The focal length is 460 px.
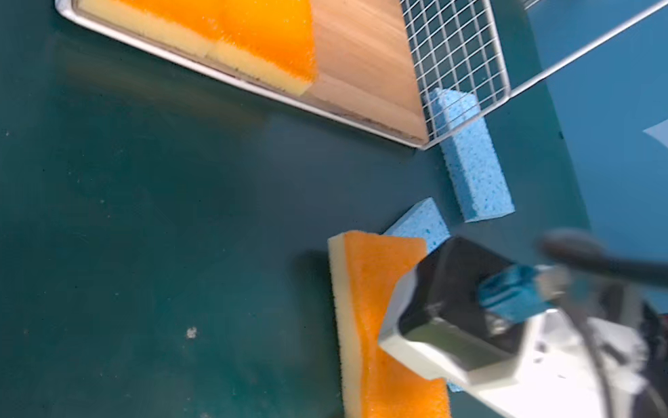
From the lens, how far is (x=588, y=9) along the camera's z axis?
0.71 meters

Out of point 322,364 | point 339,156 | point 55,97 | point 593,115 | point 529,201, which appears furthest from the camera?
point 593,115

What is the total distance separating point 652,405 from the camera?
0.18 metres

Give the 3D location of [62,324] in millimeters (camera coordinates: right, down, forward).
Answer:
(-112, 44, 168)

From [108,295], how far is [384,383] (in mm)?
157

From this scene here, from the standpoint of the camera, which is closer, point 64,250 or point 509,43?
point 64,250

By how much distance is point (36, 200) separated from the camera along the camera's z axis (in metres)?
0.18

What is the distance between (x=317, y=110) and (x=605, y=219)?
20.54 inches

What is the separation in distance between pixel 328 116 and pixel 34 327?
232mm

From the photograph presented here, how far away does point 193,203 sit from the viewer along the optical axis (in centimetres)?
23.4

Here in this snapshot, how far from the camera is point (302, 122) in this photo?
31.8 centimetres

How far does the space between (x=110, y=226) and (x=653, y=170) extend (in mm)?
686

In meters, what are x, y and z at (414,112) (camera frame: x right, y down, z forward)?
(0.060, -0.069, 0.395)

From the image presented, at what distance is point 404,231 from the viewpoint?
34.0 cm

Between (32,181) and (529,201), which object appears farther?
(529,201)

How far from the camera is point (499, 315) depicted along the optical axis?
0.528 feet

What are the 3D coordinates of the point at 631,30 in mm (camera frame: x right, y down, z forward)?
(370, -208, 692)

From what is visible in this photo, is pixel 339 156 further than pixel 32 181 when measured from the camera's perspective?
Yes

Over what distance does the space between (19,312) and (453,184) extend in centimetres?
35.8

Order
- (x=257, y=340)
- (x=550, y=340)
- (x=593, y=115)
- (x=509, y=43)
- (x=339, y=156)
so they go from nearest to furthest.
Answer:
(x=550, y=340)
(x=257, y=340)
(x=339, y=156)
(x=509, y=43)
(x=593, y=115)

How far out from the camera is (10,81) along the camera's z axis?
18.6 cm

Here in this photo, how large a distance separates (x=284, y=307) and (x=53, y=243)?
4.99 inches

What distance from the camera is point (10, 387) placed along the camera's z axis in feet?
0.48
